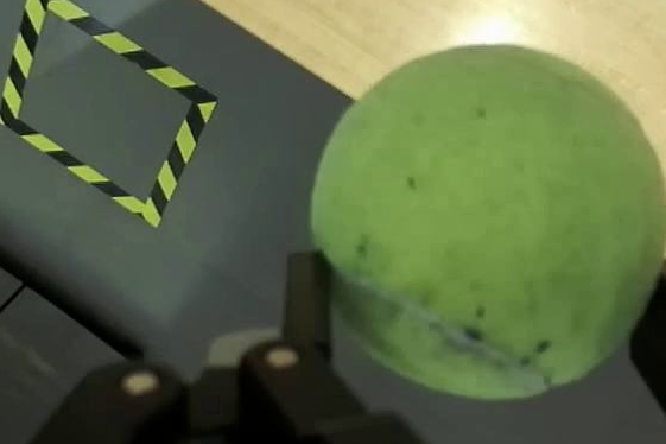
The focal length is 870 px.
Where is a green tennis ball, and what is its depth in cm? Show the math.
Location: (489, 192)
Opposite edges: (439, 52), (545, 388)
Size in the image = sqrt((545 - 439)**2 + (388 - 52)**2) = 352 px
True size ~ 6.1 cm
Depth = focal length * true size / size in the image = 870 * 6.1 / 352 = 15.1 cm
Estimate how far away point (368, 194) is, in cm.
14.6
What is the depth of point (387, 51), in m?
0.579
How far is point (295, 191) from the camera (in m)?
1.956
